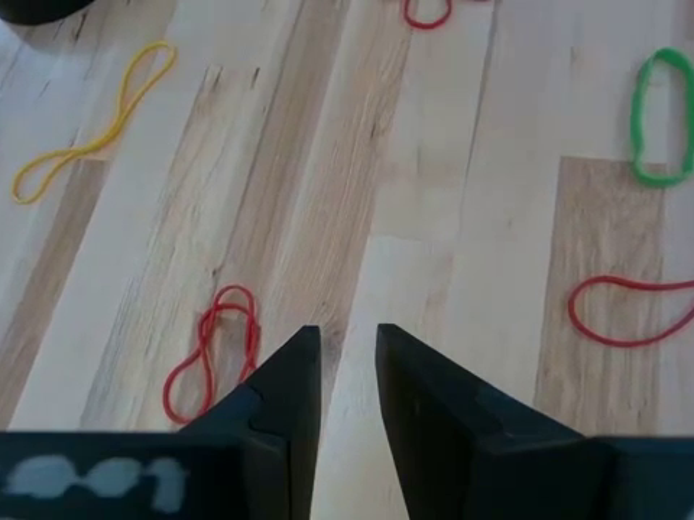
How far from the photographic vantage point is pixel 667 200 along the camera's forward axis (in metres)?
0.230

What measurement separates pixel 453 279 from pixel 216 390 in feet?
0.431

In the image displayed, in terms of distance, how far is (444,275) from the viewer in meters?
0.235

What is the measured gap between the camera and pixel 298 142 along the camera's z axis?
0.276 metres

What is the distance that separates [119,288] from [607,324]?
253 mm

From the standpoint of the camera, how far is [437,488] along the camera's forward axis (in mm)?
72

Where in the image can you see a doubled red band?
(211, 347)

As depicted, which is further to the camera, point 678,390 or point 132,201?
point 132,201

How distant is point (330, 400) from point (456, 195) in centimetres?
12.2

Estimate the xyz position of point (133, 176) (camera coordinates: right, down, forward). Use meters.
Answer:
(-0.136, -0.053, 0.289)

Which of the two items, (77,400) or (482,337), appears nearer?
(482,337)

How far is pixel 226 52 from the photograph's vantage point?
0.310 m

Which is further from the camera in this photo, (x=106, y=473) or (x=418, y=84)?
(x=418, y=84)

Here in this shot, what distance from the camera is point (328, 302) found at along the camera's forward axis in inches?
9.44

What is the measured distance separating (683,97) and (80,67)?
379mm

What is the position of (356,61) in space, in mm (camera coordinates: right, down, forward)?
(5, -122, 289)

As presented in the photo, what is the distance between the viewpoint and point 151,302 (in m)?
0.257

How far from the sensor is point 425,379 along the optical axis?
0.078 m
